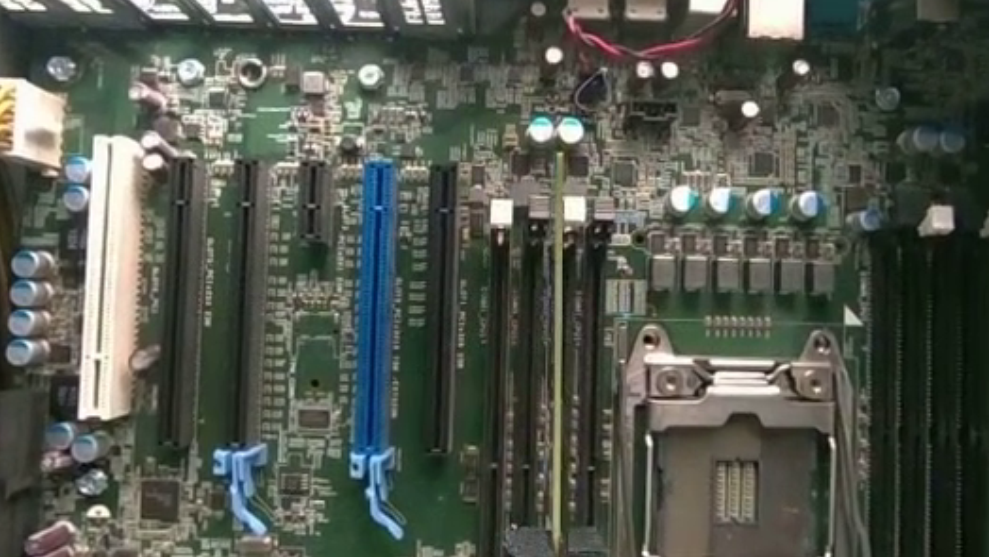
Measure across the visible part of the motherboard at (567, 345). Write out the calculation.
Real span ≈ 27.1 cm
Endpoints: (29, 378), (868, 327)
Span in pixels = √((868 − 29)² + (378 − 327)²) = 841 px
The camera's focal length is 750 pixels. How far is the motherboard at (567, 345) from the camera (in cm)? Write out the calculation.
Depth = focal length × real span ÷ span in pixels = 750 × 27.1 ÷ 841 = 24.2 cm
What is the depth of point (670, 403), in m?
0.232
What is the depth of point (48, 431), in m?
0.227
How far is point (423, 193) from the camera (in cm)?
24.1
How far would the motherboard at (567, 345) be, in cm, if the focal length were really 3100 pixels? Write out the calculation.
Depth = focal length × real span ÷ span in pixels = 3100 × 27.1 ÷ 841 = 99.9 cm
